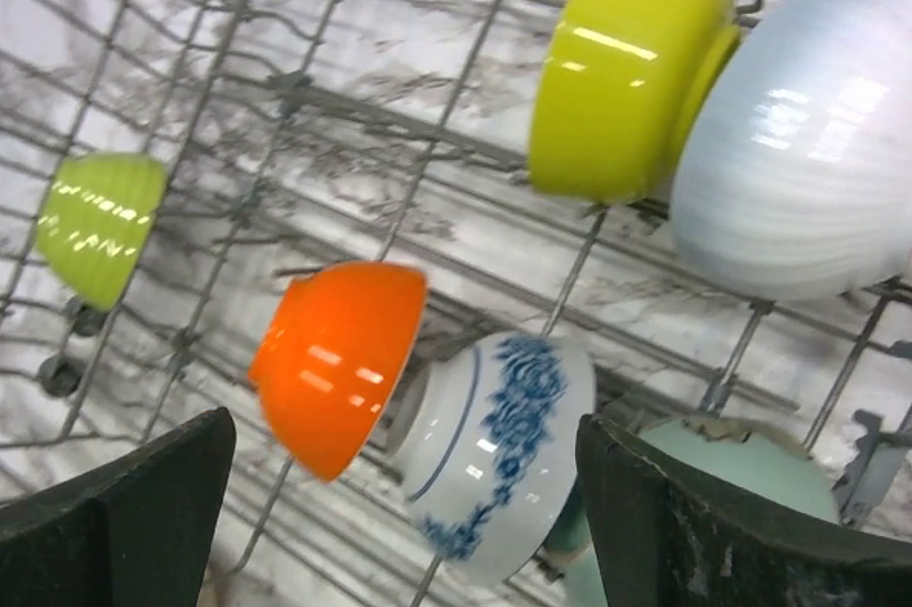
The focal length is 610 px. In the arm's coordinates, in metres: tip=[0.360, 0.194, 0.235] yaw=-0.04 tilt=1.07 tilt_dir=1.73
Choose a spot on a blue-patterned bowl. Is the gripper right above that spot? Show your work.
Blue-patterned bowl: pixel (497, 454)
Where the gripper would land: (488, 435)
Error right in the image ≈ 0.003 m
Error up in the image ≈ -0.007 m
Image right, in the arm's axes = (cos(yaw), sin(yaw)) = (cos(-0.04), sin(-0.04)) = (0.999, -0.040)
Image up, in the arm's axes = (-sin(yaw), cos(yaw)) = (0.040, 0.999)
Move = error right * image right + error up * image up = 0.003 * (0.999, -0.040) + (-0.007) * (0.040, 0.999) = (0.003, -0.007) m
Target = tip + move = (0.360, 0.194) + (0.003, -0.007) = (0.363, 0.187) m
Distance to move = sqrt(0.003^2 + (-0.007)^2) = 0.008 m
Lined up (within 0.02 m)? 0.008 < 0.02, so yes
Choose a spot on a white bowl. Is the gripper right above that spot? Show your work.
White bowl: pixel (812, 148)
Where the gripper would land: (488, 435)
Error right in the image ≈ 0.109 m
Error up in the image ≈ 0.082 m
Image right, in the arm's axes = (cos(yaw), sin(yaw)) = (cos(-0.04), sin(-0.04)) = (0.999, -0.040)
Image up, in the arm's axes = (-sin(yaw), cos(yaw)) = (0.040, 0.999)
Move = error right * image right + error up * image up = 0.109 * (0.999, -0.040) + 0.082 * (0.040, 0.999) = (0.112, 0.078) m
Target = tip + move = (0.360, 0.194) + (0.112, 0.078) = (0.472, 0.272) m
Distance to move = sqrt(0.112^2 + 0.078^2) = 0.136 m
Lined up (within 0.02 m)? 0.136 >= 0.02, so no
